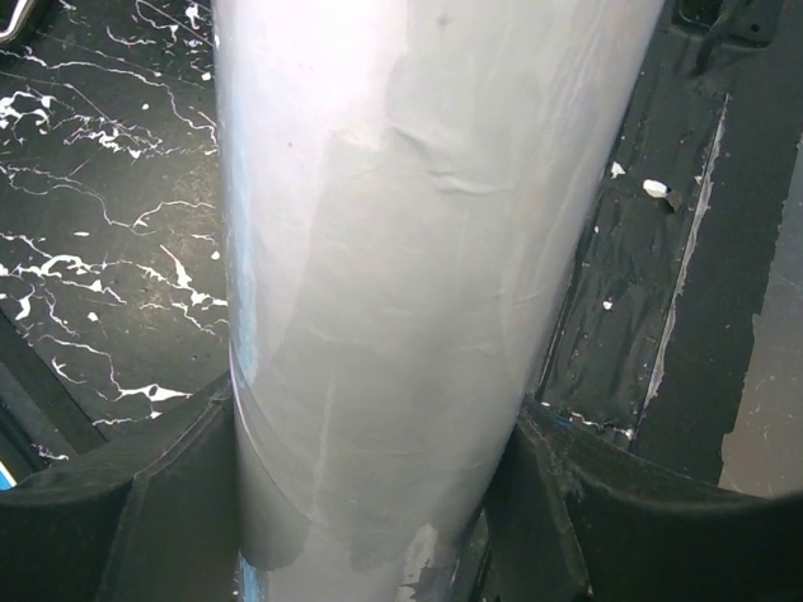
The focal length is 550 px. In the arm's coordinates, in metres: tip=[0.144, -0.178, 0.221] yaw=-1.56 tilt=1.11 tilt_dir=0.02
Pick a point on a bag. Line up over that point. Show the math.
Bag: at (403, 292)
Where the gripper would land: (364, 375)
Gap right in the picture ≈ 0.008 m
Gap up in the picture ≈ 0.001 m
Picture right, in the arm's axes = (cos(yaw), sin(yaw)) = (cos(-1.56), sin(-1.56)) = (0.011, -1.000)
Picture up, in the arm's axes = (-sin(yaw), cos(yaw)) = (1.000, 0.011)
Move = gap right × picture right + gap up × picture up = 0.008 × (0.011, -1.000) + 0.001 × (1.000, 0.011) = (0.001, -0.008) m
Goal = tip + move = (0.144, -0.178) + (0.001, -0.008) = (0.145, -0.186) m
Length of the move = √(0.001² + (-0.008)²) = 0.008 m
Lined up before the move (within 0.02 m)? 0.008 < 0.02, so yes
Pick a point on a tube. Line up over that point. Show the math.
Tube: at (416, 229)
Where the gripper would land: (364, 375)
Gap right in the picture ≈ 0.009 m
Gap up in the picture ≈ 0.008 m
Picture right, in the arm's axes = (cos(yaw), sin(yaw)) = (cos(-1.56), sin(-1.56)) = (0.011, -1.000)
Picture up, in the arm's axes = (-sin(yaw), cos(yaw)) = (1.000, 0.011)
Move = gap right × picture right + gap up × picture up = 0.009 × (0.011, -1.000) + 0.008 × (1.000, 0.011) = (0.008, -0.009) m
Goal = tip + move = (0.144, -0.178) + (0.008, -0.009) = (0.152, -0.187) m
Length of the move = √(0.008² + (-0.009)²) = 0.012 m
Lined up before the move (within 0.02 m)? 0.012 < 0.02, so yes
